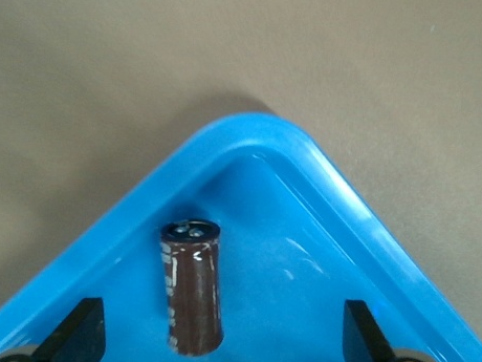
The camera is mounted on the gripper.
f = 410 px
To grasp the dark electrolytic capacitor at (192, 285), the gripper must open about 0.024m.
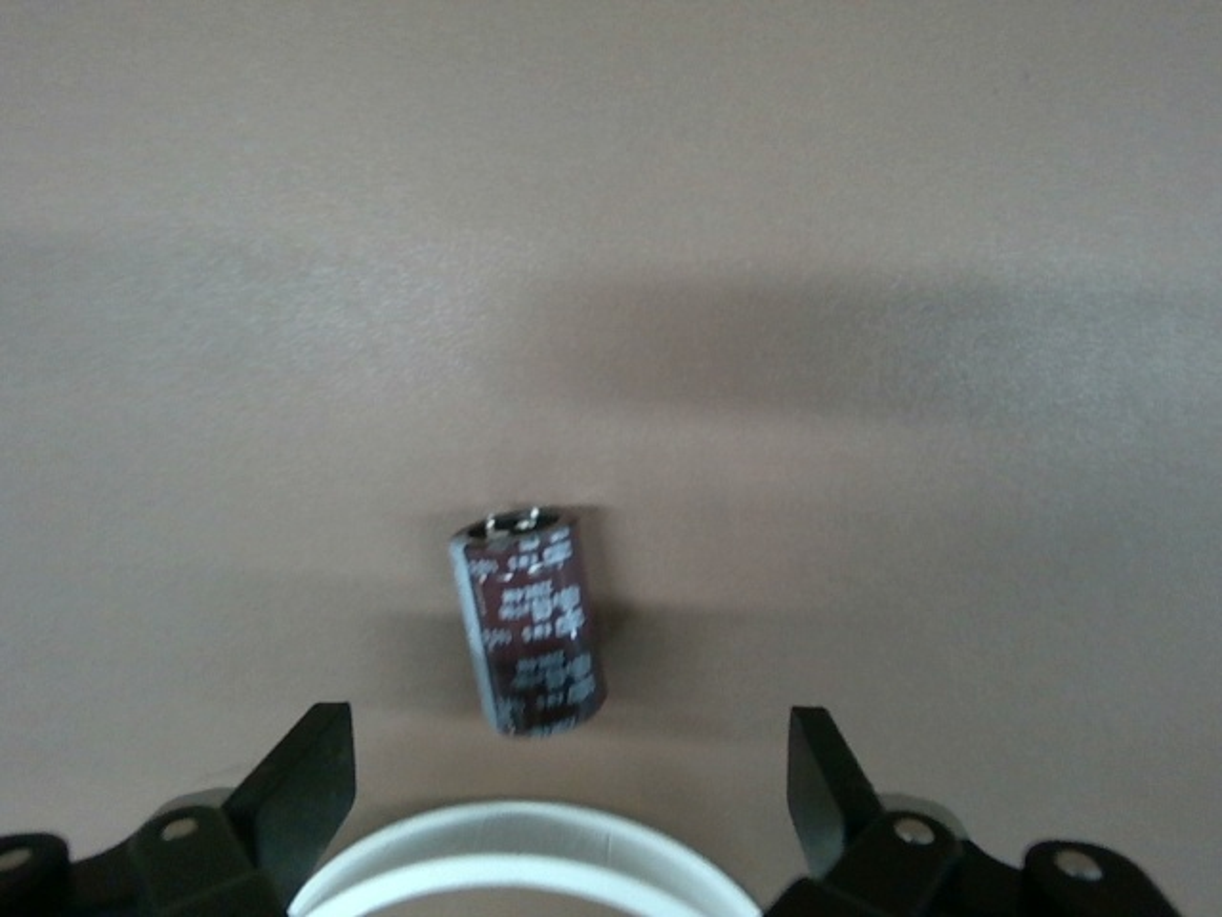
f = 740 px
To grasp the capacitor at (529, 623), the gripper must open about 0.028m.
